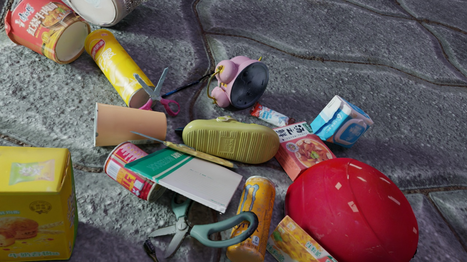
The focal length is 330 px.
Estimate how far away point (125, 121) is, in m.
0.576
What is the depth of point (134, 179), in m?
0.519
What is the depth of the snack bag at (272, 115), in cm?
77.3
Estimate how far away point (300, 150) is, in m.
0.688
